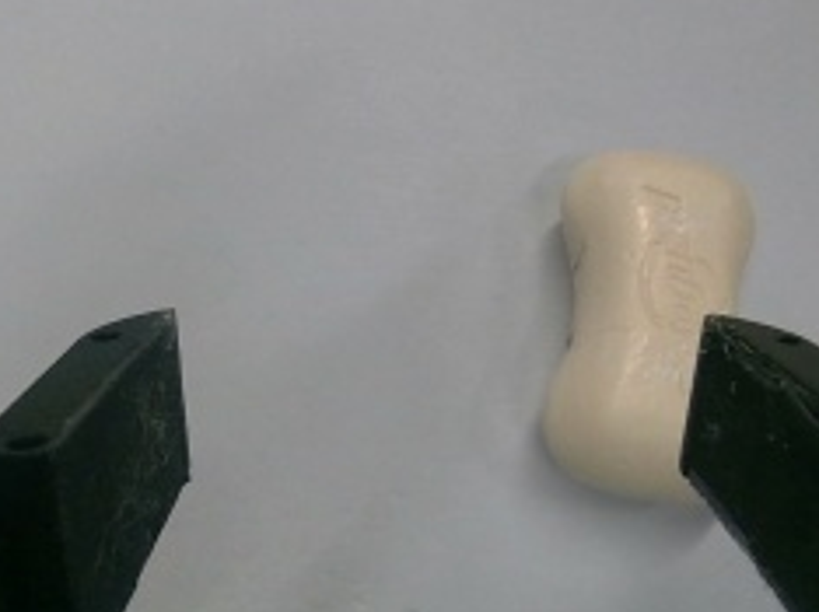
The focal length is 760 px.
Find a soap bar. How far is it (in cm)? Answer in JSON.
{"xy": [659, 215], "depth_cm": 18.6}
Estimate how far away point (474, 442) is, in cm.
19.4
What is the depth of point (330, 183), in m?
0.219
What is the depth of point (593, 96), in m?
0.237
